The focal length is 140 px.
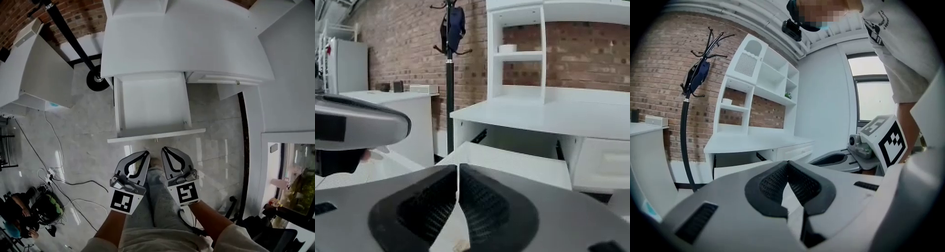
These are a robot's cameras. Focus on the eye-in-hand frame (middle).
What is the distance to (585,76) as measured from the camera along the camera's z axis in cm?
75.6

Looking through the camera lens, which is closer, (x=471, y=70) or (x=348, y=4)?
(x=471, y=70)

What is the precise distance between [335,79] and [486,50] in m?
2.121

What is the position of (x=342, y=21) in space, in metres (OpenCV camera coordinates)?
(-3.454, -2.590, 2.009)

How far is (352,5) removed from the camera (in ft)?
4.879

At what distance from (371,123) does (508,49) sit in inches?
31.71

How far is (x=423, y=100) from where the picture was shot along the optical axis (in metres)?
1.150

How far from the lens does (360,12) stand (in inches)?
66.01

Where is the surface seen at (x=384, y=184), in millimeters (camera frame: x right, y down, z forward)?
(-53, 39, 75)

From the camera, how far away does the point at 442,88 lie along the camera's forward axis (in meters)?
1.277

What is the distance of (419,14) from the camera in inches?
44.60

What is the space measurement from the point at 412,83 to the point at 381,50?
0.915 m

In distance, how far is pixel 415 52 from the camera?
51.53 inches

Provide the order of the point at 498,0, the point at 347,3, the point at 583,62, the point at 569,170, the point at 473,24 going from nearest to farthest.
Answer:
the point at 569,170
the point at 498,0
the point at 583,62
the point at 473,24
the point at 347,3

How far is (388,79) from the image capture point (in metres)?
1.651

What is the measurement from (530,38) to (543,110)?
614mm

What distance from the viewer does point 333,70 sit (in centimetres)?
132.2

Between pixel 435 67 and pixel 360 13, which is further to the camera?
pixel 360 13

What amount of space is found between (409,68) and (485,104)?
124.4cm

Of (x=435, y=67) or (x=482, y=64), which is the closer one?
(x=482, y=64)

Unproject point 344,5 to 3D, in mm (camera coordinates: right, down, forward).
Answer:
(-2658, -2381, 1432)

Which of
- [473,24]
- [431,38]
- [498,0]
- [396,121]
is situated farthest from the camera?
[431,38]

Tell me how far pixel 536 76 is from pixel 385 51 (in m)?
1.969
